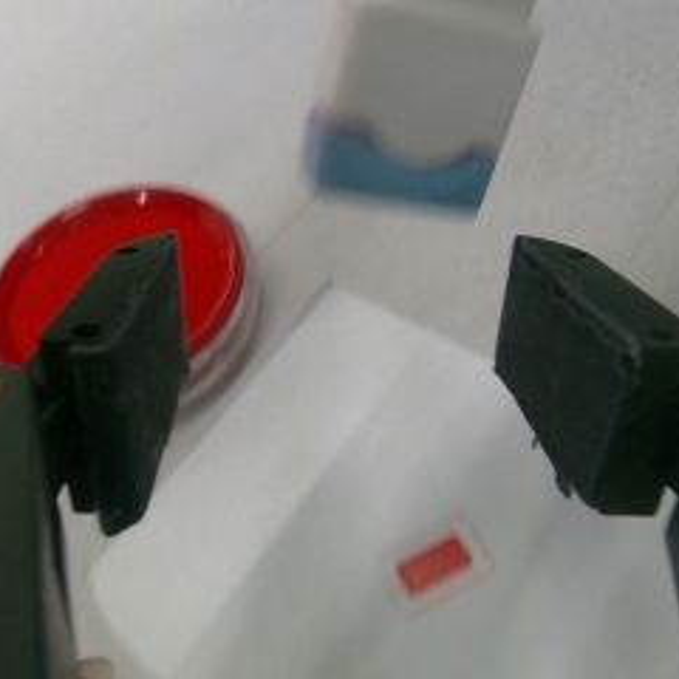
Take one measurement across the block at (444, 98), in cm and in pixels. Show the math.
Real size ~ 3.1 cm
Endpoints: (327, 79), (512, 109)
Apparent size = sqrt((512 - 327)**2 + (109 - 79)**2) = 187 px
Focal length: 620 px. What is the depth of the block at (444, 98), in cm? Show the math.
Distance = focal length * real size / apparent size = 620 * 3.1 / 187 = 10.3 cm
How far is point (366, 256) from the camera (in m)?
0.18
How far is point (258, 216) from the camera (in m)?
0.20
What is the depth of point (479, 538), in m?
0.13
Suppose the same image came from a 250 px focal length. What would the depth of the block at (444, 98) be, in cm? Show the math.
Distance = focal length * real size / apparent size = 250 * 3.1 / 187 = 4.1 cm
